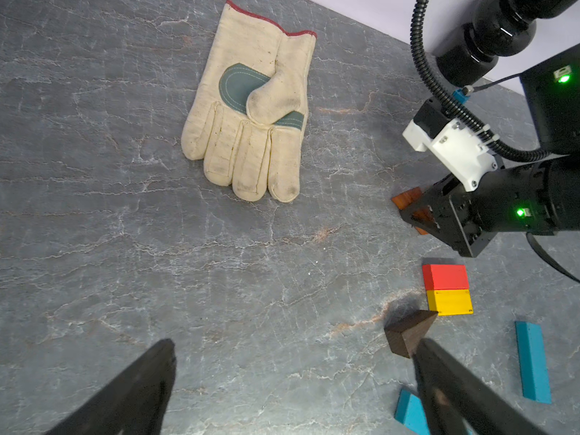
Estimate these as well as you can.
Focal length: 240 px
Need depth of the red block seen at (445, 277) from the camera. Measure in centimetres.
About 31.6 cm.
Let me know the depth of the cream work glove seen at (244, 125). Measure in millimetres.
The camera is 287 mm from the cream work glove seen at (244, 125).
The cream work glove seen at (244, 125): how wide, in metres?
Around 0.133 m across.
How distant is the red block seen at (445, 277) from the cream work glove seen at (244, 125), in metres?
That's roughly 0.309 m.
